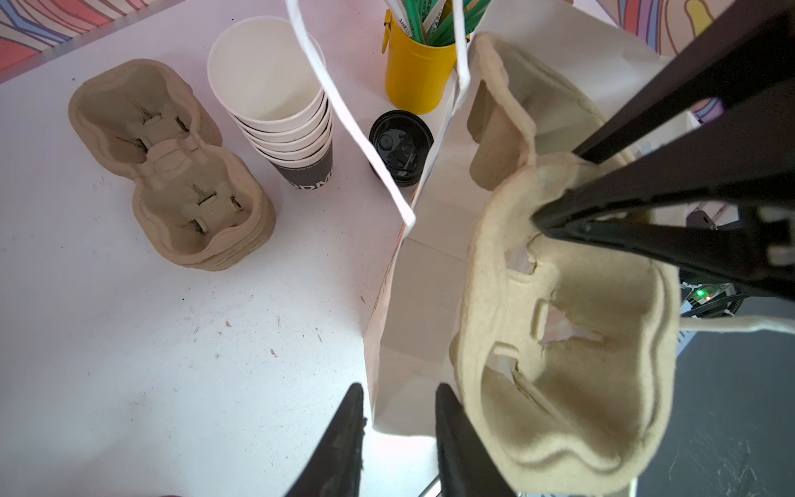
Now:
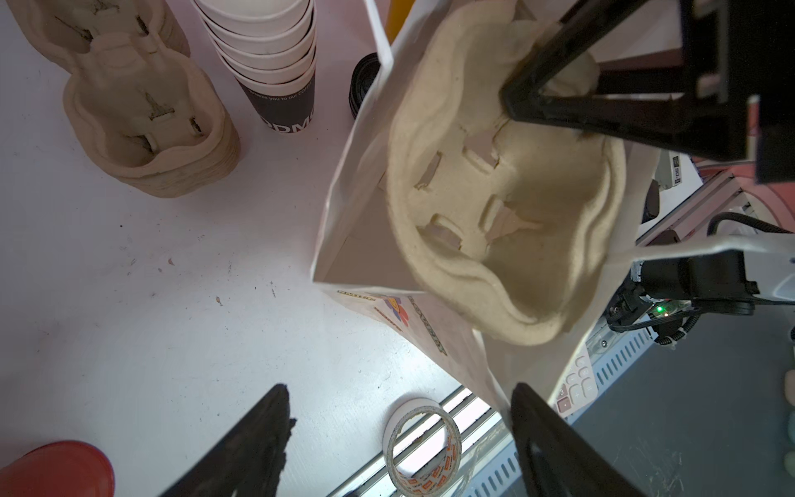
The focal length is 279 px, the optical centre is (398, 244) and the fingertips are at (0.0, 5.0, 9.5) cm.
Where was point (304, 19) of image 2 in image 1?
[321, 108]
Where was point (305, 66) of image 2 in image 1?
[324, 140]
